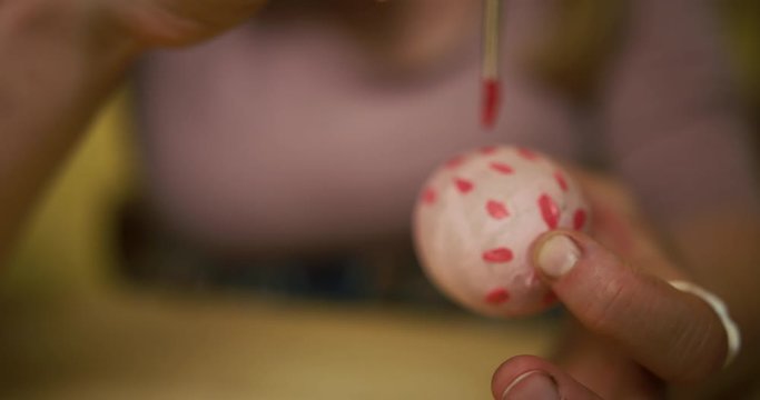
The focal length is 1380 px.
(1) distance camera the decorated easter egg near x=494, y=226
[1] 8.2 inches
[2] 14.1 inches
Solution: 2
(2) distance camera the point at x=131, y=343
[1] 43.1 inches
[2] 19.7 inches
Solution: 2
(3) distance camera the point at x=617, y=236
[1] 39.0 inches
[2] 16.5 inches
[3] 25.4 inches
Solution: 2
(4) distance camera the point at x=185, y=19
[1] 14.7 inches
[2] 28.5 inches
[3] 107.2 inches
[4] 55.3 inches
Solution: 1
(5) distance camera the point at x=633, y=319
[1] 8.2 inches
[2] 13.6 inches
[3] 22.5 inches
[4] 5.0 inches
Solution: 2
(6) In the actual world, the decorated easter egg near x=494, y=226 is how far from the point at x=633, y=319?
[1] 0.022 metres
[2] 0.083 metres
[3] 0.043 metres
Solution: 3
